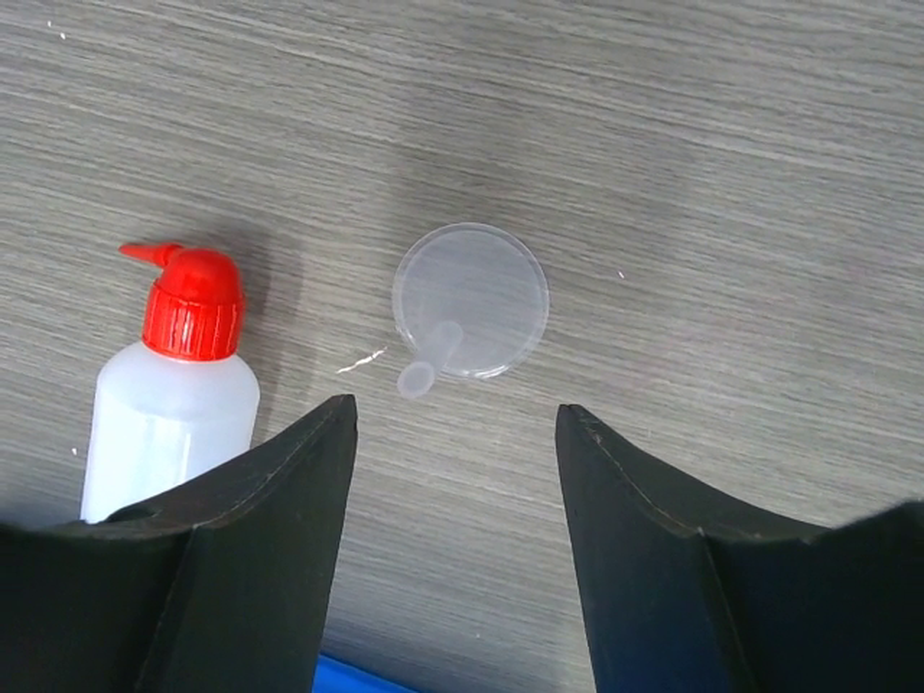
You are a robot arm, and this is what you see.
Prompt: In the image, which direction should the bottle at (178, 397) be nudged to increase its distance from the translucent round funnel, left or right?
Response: Left

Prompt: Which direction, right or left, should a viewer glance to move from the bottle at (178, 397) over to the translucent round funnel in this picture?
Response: Right

